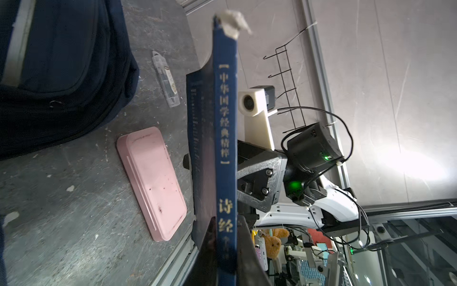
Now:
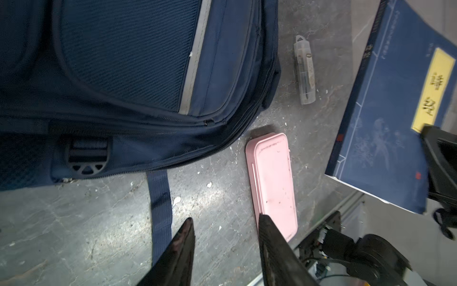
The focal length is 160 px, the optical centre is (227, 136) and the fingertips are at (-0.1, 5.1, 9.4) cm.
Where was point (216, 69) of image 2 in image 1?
[57, 49]
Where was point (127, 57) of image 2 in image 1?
out of view
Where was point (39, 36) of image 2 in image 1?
out of view
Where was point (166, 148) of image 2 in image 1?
out of view
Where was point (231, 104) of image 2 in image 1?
[85, 88]
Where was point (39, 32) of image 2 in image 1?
out of view
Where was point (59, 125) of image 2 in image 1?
out of view
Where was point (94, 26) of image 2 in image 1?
out of view
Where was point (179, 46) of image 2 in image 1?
out of view
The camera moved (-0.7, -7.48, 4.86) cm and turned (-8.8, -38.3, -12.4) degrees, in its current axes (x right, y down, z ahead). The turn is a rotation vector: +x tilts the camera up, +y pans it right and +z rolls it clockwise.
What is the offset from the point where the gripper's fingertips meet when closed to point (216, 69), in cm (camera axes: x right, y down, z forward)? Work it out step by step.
In image 1: (57, 49)
Lens distortion: small
With the camera's turn undone = (57, 49) rotated by (8.8, 38.3, 12.4) degrees = (214, 30)
Parallax in y = 30 - 69 = -39 px
Pixels from centre = 30 - 136 = -106 px
Depth = (focal length * move down - pixels from centre * move ahead) / parallax = (160 * (-7.48) - (-106) * 4.86) / (-39) = (-1196.8 - (-515.16)) / (-39) = -681.64 / (-39) = 17.5 cm
Right of the camera: about -1.3 cm
Down from the camera: about -6.9 cm
Offset = (right, down, depth) - fingertips = (-1.3, -6.9, 17.5) - (-0.1, 5.1, 9.4) = (-1.2, -12.0, 8.1) cm
Between the fingers? no
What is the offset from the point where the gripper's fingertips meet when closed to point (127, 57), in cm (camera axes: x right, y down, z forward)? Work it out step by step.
In image 1: out of view, so can't triangulate
Estimated depth: about 13.8 cm
Right of the camera: about -8.7 cm
Down from the camera: about -6.4 cm
Offset = (right, down, depth) - fingertips = (-8.7, -6.4, 13.8) - (-0.1, 5.1, 9.4) = (-8.6, -11.5, 4.4) cm
Between the fingers? no
